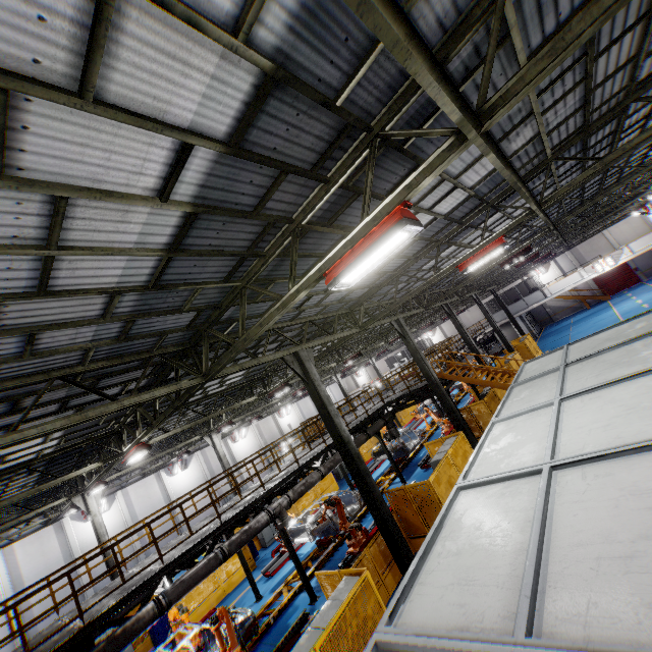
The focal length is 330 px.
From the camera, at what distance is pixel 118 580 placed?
11.2 metres

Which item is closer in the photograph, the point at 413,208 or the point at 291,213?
the point at 291,213

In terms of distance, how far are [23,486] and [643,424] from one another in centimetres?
2030

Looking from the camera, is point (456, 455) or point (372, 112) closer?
point (372, 112)

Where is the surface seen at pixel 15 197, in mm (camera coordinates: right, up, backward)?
(-2920, 1213, -3068)

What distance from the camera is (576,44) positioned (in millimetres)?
3219

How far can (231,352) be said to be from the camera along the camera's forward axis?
7457mm

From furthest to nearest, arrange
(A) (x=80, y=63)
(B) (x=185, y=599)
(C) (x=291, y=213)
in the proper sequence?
1. (B) (x=185, y=599)
2. (C) (x=291, y=213)
3. (A) (x=80, y=63)

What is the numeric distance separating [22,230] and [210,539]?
35.8 feet

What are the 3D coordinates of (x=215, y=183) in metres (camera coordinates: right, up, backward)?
(-1.40, 1.81, -4.14)

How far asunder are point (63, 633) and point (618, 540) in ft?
41.0

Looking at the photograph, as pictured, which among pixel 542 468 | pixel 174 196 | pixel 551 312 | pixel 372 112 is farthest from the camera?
pixel 551 312

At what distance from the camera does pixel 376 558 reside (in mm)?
10430

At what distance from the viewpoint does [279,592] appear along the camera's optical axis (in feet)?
44.7

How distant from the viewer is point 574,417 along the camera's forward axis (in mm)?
4117

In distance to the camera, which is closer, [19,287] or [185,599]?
[19,287]

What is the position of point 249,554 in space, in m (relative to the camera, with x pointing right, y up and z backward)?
(-4.30, -12.78, -18.22)

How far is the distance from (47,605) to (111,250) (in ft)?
114

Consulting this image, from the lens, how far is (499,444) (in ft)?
14.8

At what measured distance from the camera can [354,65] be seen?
3.60m

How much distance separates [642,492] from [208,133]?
195 inches

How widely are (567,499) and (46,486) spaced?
1466 centimetres

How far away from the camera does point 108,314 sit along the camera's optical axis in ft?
17.9
